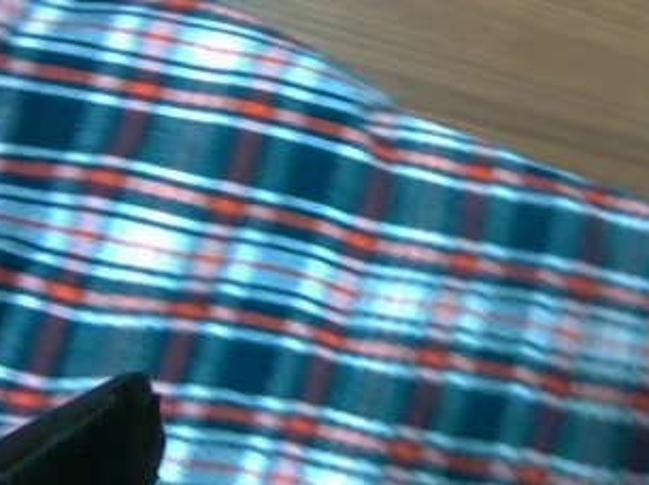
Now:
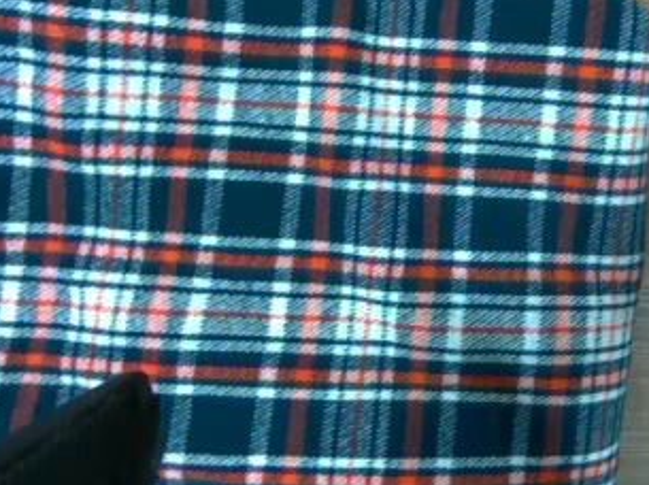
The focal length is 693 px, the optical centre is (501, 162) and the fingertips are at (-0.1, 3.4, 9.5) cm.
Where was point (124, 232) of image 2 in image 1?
[365, 421]
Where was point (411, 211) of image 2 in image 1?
[622, 436]
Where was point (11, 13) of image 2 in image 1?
[323, 218]
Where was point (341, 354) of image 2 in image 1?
out of view
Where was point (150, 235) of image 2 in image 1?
[387, 426]
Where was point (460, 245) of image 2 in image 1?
out of view
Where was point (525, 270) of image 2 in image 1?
out of view
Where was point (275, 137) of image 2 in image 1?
[514, 351]
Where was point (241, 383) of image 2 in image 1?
out of view
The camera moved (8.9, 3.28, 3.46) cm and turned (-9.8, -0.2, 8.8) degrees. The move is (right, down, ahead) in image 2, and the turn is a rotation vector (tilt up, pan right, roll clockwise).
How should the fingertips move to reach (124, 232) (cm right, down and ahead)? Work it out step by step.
Match in image 1: (365, 421)
Lens distortion: small
Corrected for the turn = (365, 421) rotated by (9.8, 0.2, -8.8) degrees = (404, 310)
Parallax in x = 404 - 124 = 280 px
Pixels from centre = 404 - 501 = -97 px
Depth = (focal length × move right - pixels from centre × move ahead) / parallax = (693 × 8.9 - (-97) × 3.46) / 280 = (6167.7 - (-335.62)) / 280 = 6503.32 / 280 = 23.2 cm
Right of the camera = (x - centre x) × depth / focal length = (124 - 501) × 23.2 / 693 = -12.6 cm
Down from the camera = (y - centre y) × depth / focal length = (232 - 162) × 23.2 / 693 = 2.3 cm
Offset = (right, down, depth) - fingertips = (-12.6, 2.3, 23.2) - (-0.1, 3.4, 9.5) = (-12.5, -1.1, 13.7) cm
Would the fingertips close on that exact spot? no
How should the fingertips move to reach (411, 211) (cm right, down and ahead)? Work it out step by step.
Match in image 1: (622, 436)
Lens distortion: small
Corrected for the turn = (622, 436) rotated by (9.8, 0.2, -8.8) degrees = (648, 287)
Parallax in x = 648 - 411 = 237 px
Pixels from centre = 648 - 501 = 147 px
Depth = (focal length × move right - pixels from centre × move ahead) / parallax = (693 × 8.9 - 147 × 3.46) / 237 = (6167.7 - 508.62) / 237 = 5659.08 / 237 = 23.9 cm
Right of the camera = (x - centre x) × depth / focal length = (411 - 501) × 23.9 / 693 = -3.1 cm
Down from the camera = (y - centre y) × depth / focal length = (211 - 162) × 23.9 / 693 = 1.7 cm
Offset = (right, down, depth) - fingertips = (-3.1, 1.7, 23.9) - (-0.1, 3.4, 9.5) = (-3.0, -1.7, 14.4) cm
Would the fingertips close on that exact spot? no
